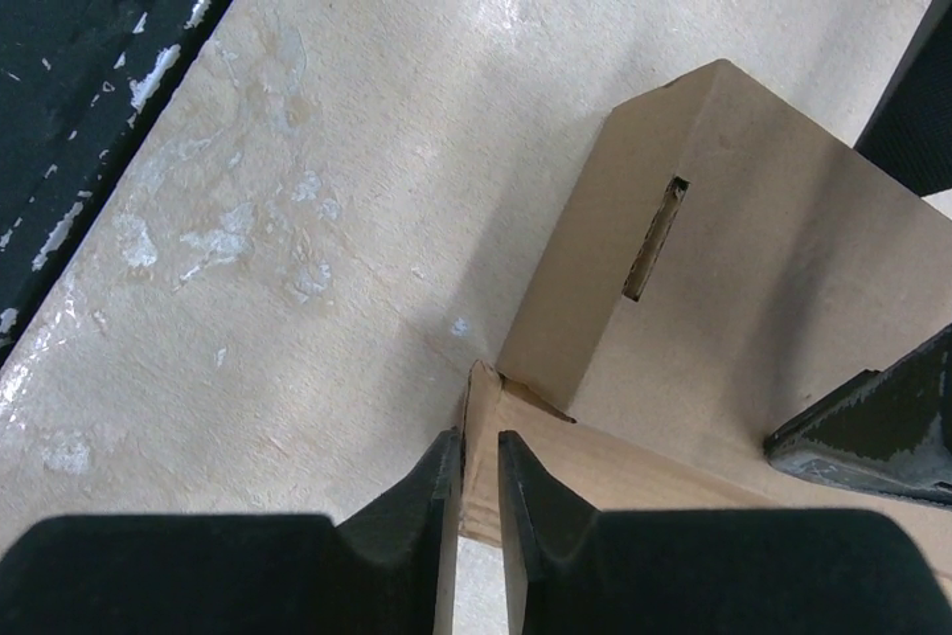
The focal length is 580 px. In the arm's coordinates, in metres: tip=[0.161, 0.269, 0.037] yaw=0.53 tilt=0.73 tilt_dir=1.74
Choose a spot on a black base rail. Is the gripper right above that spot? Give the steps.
Black base rail: pixel (24, 132)
Spot straight below the gripper: (452, 398)
Gap right in the picture: about -0.105 m
Gap up in the picture: about 0.073 m
Picture right, in the arm's axes = (cos(yaw), sin(yaw)) = (cos(0.53), sin(0.53)) = (0.863, 0.506)
Picture up, in the arm's axes = (-sin(yaw), cos(yaw)) = (-0.506, 0.863)
Move = gap right * picture right + gap up * picture up = -0.105 * (0.863, 0.506) + 0.073 * (-0.506, 0.863) = (-0.128, 0.010) m
Goal = tip + move = (0.161, 0.269) + (-0.128, 0.010) = (0.033, 0.279) m
Distance to move = sqrt((-0.128)^2 + 0.010^2) = 0.128 m
Lined up (within 0.02 m)? 0.128 >= 0.02, so no
